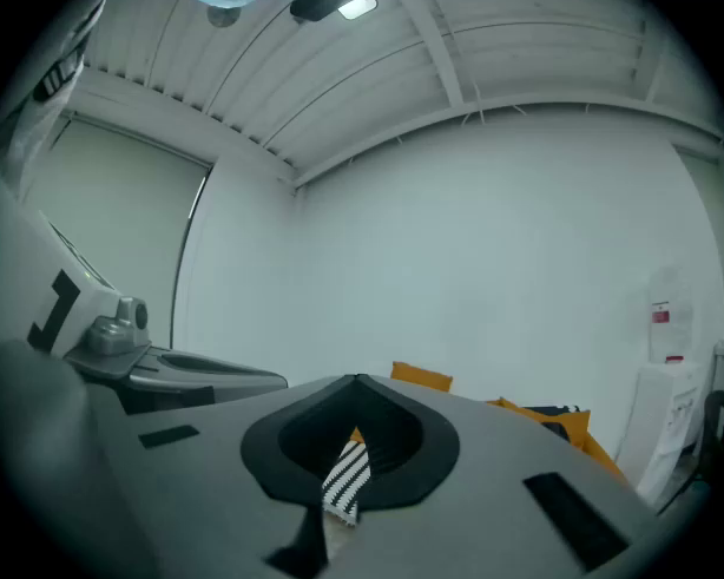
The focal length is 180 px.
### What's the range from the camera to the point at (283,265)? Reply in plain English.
The point at (283,265) sits 177 cm from the camera.

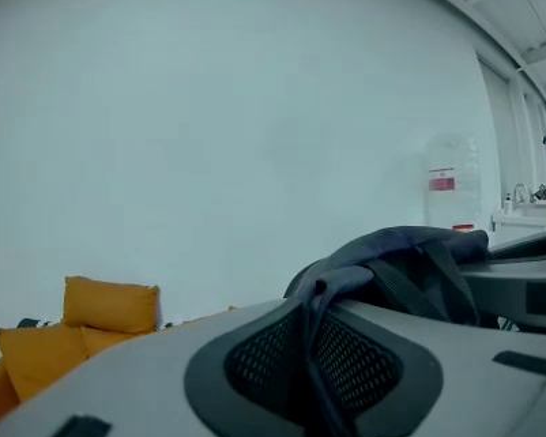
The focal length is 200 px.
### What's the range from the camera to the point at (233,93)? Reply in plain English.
The point at (233,93) sits 69 cm from the camera.

